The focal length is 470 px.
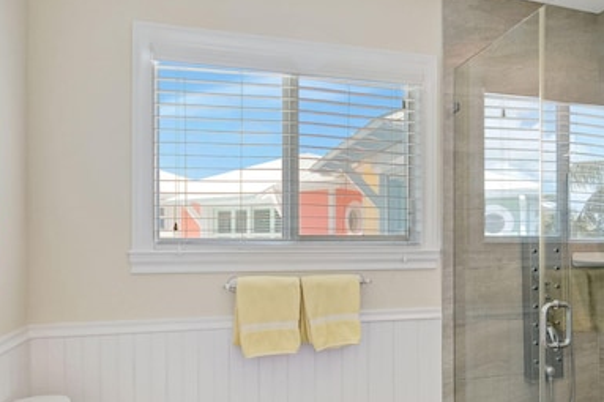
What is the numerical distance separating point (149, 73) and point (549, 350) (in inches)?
82.0

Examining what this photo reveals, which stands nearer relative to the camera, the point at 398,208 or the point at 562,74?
the point at 562,74

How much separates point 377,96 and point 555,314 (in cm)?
129

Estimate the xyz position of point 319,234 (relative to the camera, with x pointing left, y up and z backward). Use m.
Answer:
(-0.09, -0.16, -2.20)

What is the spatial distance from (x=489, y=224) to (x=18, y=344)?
79.9 inches

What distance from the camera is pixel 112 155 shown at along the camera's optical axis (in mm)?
2039

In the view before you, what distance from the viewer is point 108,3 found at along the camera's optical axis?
209cm

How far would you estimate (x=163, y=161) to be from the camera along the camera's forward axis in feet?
6.91

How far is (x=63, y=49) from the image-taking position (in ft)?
6.69

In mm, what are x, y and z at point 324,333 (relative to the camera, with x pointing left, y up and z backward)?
(-101, -591, -2027)

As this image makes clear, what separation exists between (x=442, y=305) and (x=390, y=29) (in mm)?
1370

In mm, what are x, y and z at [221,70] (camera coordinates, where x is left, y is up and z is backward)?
(345, 565, -2186)

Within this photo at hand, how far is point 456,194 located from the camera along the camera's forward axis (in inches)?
91.6

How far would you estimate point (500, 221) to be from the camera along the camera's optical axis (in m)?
2.12

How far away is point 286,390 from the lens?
6.78 feet

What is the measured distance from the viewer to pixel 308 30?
7.40 feet

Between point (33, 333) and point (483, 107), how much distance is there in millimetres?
2173

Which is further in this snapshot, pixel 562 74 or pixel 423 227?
pixel 423 227

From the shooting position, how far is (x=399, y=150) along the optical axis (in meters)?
2.33

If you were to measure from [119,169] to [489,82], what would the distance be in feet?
5.55
